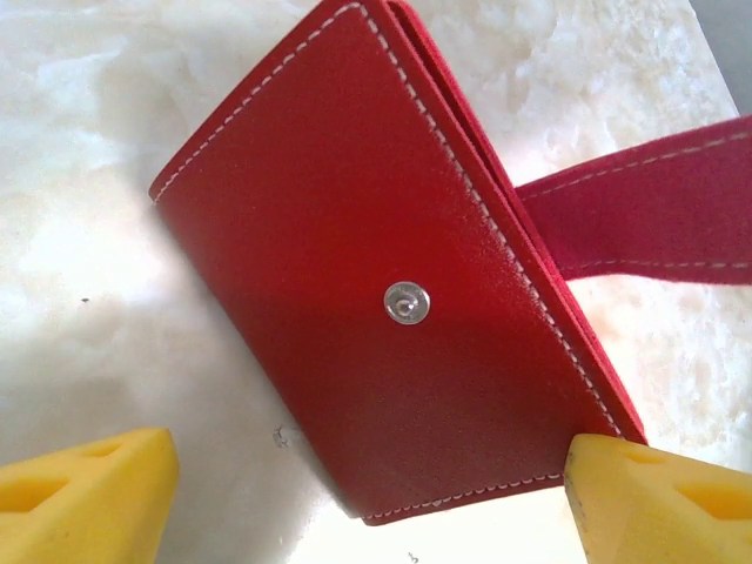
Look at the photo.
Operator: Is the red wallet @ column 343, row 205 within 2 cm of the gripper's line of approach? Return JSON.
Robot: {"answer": false}
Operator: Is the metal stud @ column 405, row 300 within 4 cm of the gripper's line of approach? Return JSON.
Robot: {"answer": true}
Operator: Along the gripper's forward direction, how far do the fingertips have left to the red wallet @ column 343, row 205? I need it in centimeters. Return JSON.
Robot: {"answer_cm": 1.7}
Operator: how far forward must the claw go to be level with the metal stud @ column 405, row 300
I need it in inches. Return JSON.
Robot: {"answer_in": 0.5}
